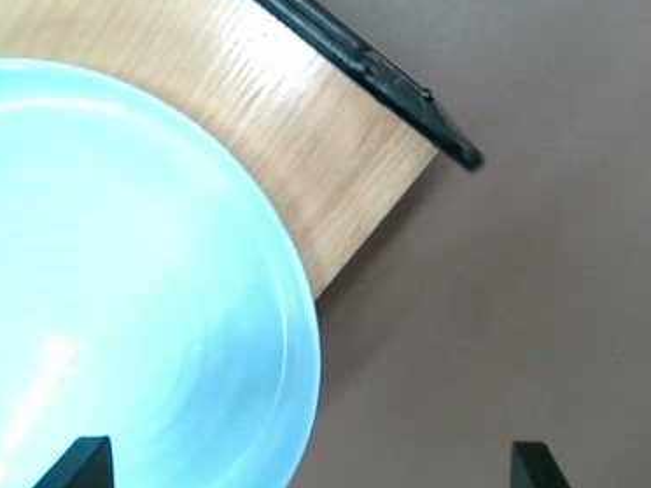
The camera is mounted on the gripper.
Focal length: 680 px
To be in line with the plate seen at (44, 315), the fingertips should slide 3.9 inches to the left.
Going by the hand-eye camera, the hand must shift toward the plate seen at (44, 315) up.
